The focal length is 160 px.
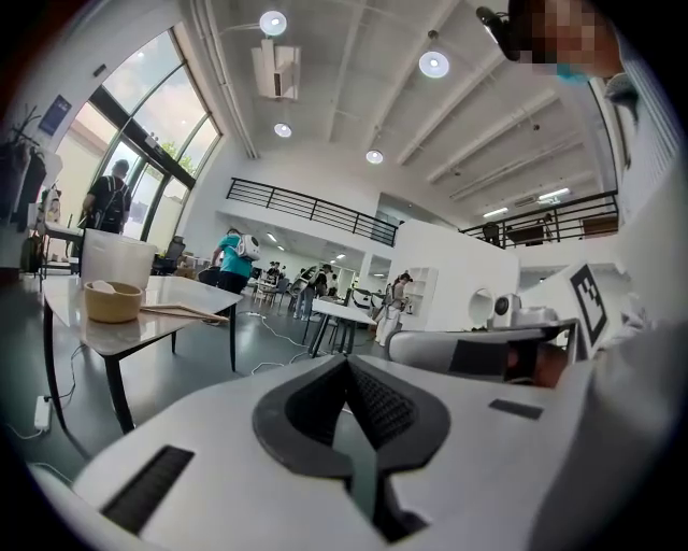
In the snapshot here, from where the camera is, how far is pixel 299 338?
2.63 m

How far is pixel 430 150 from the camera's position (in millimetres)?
4585

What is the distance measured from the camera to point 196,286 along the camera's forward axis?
1010 millimetres

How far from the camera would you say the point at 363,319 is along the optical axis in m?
1.76

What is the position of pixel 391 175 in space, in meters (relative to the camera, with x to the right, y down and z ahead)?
(1.995, -3.962, 5.789)

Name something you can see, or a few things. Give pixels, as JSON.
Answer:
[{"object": "hangers", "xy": [184, 312]}]

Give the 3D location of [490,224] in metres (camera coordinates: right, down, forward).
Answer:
(4.272, -1.450, 3.604)

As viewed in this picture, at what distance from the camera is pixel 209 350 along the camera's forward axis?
137.8 centimetres

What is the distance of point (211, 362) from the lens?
1212mm

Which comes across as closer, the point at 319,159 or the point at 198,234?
the point at 198,234

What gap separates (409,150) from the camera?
479.8 centimetres

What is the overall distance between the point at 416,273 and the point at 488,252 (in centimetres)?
167.9

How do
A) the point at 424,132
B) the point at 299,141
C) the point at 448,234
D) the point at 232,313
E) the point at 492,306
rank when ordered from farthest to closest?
the point at 299,141
the point at 424,132
the point at 448,234
the point at 492,306
the point at 232,313

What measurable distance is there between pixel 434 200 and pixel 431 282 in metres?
4.86

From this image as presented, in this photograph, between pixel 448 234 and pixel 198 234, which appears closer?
pixel 448 234

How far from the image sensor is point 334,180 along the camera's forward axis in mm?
5424

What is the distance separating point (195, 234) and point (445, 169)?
877.1 cm

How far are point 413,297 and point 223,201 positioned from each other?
21.659 feet
